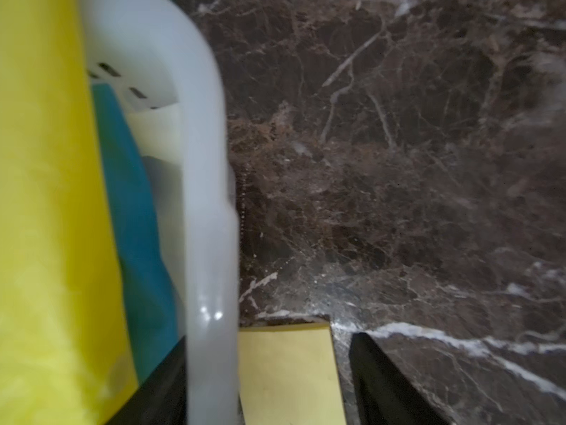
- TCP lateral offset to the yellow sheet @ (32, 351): Left: 2.9 in
